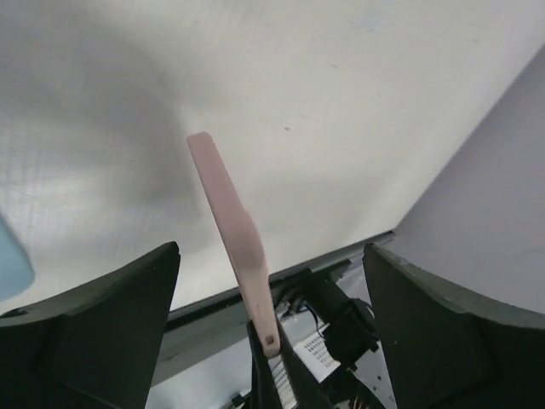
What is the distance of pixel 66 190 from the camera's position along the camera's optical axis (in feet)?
0.566

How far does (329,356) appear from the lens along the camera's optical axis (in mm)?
856

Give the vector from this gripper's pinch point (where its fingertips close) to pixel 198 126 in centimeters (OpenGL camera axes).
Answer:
(-4.4, 6.7, -5.0)

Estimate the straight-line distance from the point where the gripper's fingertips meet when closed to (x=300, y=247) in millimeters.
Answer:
303

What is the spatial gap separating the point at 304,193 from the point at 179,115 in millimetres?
187

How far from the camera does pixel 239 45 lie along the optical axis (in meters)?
0.180

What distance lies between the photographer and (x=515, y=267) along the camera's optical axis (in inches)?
25.44

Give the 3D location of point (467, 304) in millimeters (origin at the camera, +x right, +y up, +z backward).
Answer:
(46, -22, -78)

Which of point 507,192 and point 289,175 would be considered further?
point 507,192

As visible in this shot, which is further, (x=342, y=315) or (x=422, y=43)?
(x=342, y=315)

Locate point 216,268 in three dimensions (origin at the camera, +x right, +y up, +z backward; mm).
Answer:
(-59, -59, -338)

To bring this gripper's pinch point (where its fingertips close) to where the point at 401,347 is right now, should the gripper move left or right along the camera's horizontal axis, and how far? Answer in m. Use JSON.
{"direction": "right", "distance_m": 0.042}

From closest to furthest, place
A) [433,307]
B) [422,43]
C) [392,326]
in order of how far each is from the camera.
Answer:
[433,307] → [392,326] → [422,43]

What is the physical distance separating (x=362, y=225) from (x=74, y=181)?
1.548ft

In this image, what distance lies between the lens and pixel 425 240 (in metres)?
0.757

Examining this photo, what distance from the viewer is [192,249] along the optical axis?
285mm

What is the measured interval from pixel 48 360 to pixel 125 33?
0.427ft

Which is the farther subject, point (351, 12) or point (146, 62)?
point (351, 12)

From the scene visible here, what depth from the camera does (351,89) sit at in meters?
0.274

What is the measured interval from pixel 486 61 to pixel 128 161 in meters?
0.463

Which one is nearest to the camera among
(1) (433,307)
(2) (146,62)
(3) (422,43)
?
(1) (433,307)

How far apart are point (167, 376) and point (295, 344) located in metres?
0.508

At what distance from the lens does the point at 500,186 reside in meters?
0.645

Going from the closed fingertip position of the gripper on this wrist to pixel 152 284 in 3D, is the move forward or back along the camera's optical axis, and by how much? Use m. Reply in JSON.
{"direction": "back", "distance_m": 0.033}

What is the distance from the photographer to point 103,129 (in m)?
0.162

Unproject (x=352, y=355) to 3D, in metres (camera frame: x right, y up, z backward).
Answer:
(0.116, -0.219, -0.501)

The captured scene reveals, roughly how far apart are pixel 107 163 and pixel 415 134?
1.269 ft
